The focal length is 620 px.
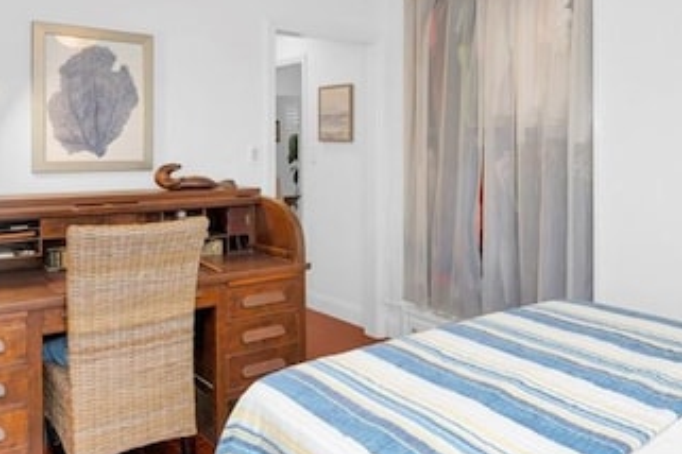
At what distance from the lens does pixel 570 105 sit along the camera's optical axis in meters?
3.09

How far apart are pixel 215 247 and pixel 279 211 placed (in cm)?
37

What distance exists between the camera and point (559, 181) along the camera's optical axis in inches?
126

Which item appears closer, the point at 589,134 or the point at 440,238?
the point at 589,134

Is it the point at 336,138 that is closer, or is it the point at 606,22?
the point at 606,22

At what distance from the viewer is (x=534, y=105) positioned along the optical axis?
3.27 m

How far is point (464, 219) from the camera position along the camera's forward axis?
12.3ft

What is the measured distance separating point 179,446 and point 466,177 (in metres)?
2.08

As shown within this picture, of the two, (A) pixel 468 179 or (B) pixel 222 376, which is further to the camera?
(A) pixel 468 179

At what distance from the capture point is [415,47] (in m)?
3.96

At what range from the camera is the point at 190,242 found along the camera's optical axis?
250 cm

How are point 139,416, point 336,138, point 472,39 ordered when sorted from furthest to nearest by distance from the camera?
1. point 336,138
2. point 472,39
3. point 139,416

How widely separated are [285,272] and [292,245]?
196 mm

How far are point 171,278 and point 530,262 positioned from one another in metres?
1.94

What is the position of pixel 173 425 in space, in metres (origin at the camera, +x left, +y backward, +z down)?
(0.65, -2.66, 0.77)

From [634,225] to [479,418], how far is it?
1.87m

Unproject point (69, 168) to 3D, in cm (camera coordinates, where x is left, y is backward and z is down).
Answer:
(133, -320, -31)

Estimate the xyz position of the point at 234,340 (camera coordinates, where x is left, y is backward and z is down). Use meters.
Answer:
(0.46, -2.90, 0.49)

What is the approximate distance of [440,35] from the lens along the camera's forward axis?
379 centimetres

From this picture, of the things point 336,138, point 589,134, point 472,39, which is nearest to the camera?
point 589,134

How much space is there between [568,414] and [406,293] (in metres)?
2.85

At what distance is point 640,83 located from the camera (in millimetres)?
2749

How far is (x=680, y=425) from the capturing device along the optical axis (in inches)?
53.4
